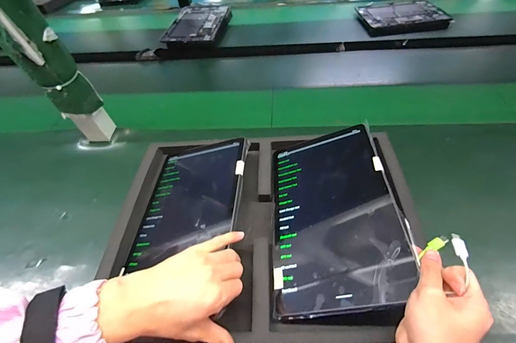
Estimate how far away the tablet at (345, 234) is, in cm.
36.3
